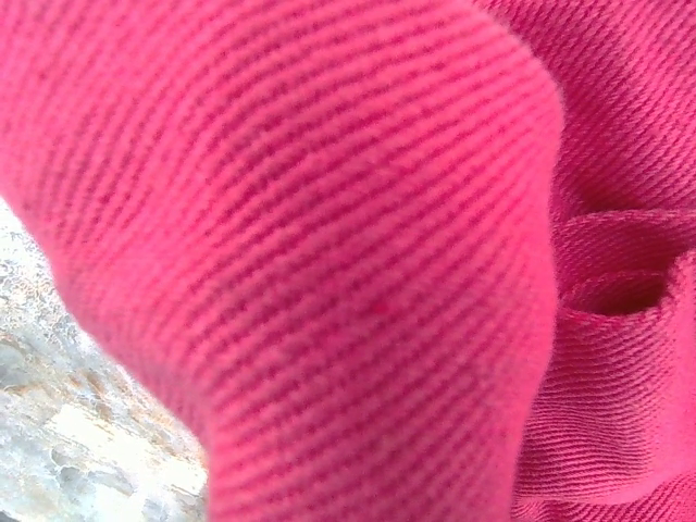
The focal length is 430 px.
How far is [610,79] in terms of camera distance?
2.67 inches

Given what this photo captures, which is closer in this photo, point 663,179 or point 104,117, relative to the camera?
point 104,117

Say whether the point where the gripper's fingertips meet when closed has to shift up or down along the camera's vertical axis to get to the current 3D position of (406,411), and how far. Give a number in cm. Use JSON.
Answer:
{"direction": "up", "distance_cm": 1.7}

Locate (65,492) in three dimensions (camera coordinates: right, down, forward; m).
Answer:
(-0.115, 0.093, 0.172)

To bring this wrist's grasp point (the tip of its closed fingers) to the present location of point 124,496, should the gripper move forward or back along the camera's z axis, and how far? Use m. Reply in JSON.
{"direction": "forward", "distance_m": 0.068}

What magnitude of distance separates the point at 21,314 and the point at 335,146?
12.7 centimetres

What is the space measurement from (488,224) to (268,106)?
0.096 feet

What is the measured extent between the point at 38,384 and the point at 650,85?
7.12 inches

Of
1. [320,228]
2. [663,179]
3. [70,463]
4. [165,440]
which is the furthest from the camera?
[70,463]

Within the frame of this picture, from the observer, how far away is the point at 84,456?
0.16 m

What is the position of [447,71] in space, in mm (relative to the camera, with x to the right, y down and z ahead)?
(12, -23, 51)

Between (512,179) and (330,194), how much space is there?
0.082 feet

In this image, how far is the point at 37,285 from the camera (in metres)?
0.12

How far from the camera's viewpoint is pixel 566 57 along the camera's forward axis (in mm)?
69

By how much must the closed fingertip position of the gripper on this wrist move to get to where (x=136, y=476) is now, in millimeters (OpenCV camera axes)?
(-79, 45, 59)

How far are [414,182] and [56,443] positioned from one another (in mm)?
174

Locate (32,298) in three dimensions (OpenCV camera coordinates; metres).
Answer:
(-0.090, 0.010, 0.121)

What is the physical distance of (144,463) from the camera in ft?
0.49

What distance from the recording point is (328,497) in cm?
4.6

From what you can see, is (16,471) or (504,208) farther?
(16,471)

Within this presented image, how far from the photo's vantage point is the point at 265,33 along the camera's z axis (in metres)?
0.05

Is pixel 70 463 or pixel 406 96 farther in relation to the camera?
pixel 70 463

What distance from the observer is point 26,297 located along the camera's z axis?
12.1cm

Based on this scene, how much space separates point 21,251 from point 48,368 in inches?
1.70

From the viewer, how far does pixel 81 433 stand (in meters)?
0.15

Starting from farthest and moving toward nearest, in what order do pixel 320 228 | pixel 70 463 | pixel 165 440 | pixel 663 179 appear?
pixel 70 463 → pixel 165 440 → pixel 663 179 → pixel 320 228

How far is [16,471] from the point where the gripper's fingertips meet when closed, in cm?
16.4
